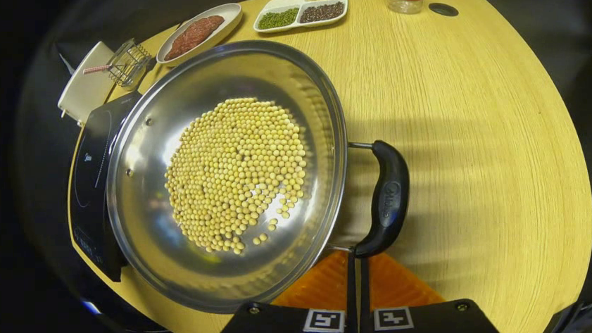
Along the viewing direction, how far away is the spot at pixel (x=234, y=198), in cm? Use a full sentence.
The spot at pixel (x=234, y=198) has a depth from the camera of 21.2 cm.
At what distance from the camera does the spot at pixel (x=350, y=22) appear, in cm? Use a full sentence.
From where the picture was taken, the spot at pixel (x=350, y=22) is about 27.3 cm away.
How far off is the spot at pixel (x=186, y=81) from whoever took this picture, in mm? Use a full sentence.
The distance from the camera to the spot at pixel (x=186, y=81) is 236 mm.
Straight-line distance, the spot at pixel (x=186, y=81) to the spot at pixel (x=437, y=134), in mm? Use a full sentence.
The estimated distance from the spot at pixel (x=437, y=134) to the spot at pixel (x=186, y=81) is 290 mm.
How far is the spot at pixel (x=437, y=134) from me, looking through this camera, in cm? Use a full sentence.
The z-distance from the camera to the spot at pixel (x=437, y=134) is 18.0 cm.
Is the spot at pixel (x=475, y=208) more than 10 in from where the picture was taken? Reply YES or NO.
NO
